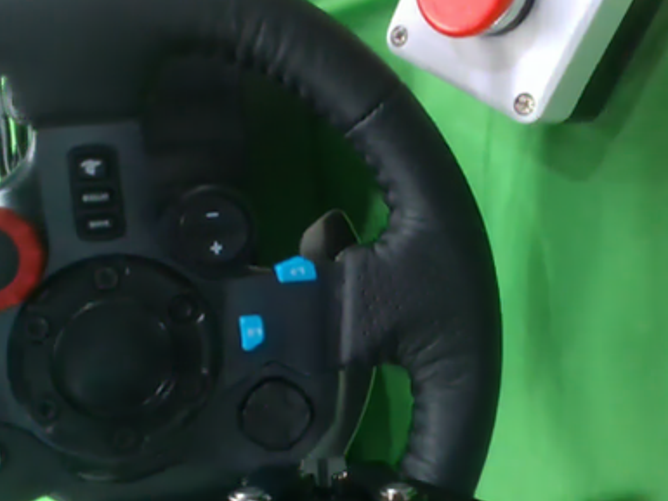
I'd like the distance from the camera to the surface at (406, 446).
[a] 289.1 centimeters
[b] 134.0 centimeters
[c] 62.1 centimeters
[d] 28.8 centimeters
[d]
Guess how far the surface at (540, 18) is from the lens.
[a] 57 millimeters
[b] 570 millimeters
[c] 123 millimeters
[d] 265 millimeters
[d]
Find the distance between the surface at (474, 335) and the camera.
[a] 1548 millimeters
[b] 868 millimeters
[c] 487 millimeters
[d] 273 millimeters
[d]
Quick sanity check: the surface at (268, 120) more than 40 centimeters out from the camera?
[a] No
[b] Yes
[a]
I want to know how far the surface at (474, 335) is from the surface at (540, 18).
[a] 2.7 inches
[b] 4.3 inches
[b]
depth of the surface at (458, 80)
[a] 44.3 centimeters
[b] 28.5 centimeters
[b]
